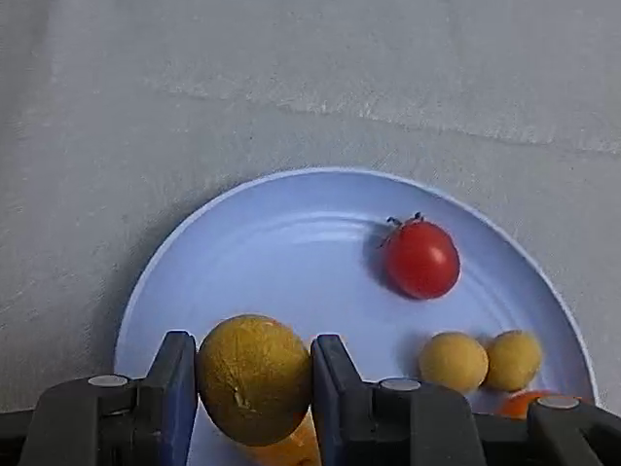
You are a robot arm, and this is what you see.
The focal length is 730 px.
Pushing the red tomato at (x=420, y=252) away from the small orange at (x=296, y=458): left or right, camera view?
[a] right
[b] left
[a]

Which would a vertical shutter slit moving right-to-left across the frame expose last, the red tomato at (x=420, y=252) or the small orange at (x=296, y=458)?
[a] the small orange
[b] the red tomato
[a]

